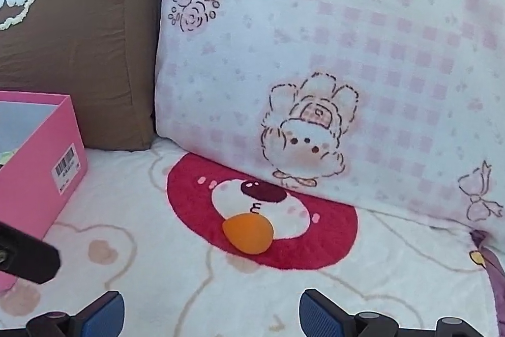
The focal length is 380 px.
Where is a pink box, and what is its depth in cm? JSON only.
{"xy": [29, 193], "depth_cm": 35.2}
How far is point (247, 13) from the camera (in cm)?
34.4
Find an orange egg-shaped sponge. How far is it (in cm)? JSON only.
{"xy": [249, 232], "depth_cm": 36.2}
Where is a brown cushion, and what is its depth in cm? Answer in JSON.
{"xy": [85, 39], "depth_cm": 39.6}
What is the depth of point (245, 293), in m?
0.341
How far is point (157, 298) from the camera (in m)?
0.339
